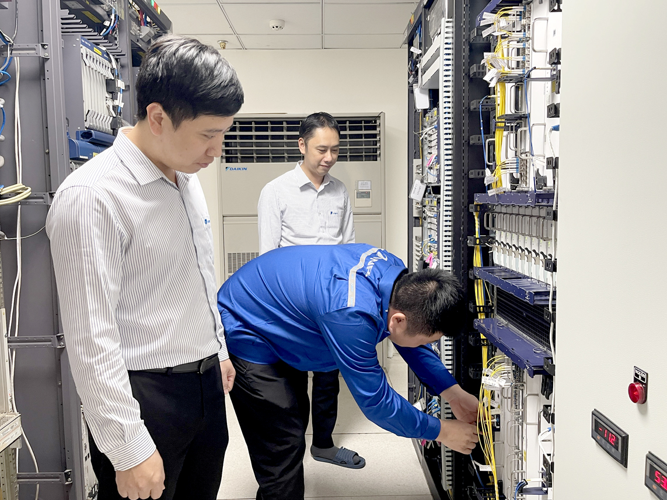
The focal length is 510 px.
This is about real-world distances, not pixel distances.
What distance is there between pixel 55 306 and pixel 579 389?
1.76m

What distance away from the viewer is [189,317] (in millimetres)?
1152

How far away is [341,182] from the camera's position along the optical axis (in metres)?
2.86

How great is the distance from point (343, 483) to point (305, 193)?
1.46 metres

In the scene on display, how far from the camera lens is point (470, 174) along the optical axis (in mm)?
1810

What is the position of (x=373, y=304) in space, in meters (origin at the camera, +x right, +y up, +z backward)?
(0.11, -0.15, -1.38)

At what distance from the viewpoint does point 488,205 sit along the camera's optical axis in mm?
1782

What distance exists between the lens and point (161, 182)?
1099 mm

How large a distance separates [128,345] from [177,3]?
2966mm

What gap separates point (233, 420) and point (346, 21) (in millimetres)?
2849

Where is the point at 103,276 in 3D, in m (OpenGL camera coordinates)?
(-0.42, -0.05, -0.95)

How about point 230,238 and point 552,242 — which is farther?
point 230,238

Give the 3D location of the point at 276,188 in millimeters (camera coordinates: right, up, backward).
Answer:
(-303, 328, -2723)

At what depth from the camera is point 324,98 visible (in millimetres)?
4423

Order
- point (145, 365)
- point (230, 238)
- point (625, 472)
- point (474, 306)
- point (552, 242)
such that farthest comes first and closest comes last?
point (230, 238) > point (474, 306) > point (552, 242) > point (145, 365) > point (625, 472)

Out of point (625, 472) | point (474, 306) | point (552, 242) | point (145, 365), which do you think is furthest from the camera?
point (474, 306)

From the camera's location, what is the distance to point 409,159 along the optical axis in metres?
2.75

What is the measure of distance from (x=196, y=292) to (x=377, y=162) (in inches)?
113

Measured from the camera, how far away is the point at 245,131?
3.95 m

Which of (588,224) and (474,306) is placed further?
(474,306)

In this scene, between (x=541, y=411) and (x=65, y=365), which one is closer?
(x=541, y=411)

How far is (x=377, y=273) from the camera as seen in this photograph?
149 centimetres

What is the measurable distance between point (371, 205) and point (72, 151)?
93.1 inches
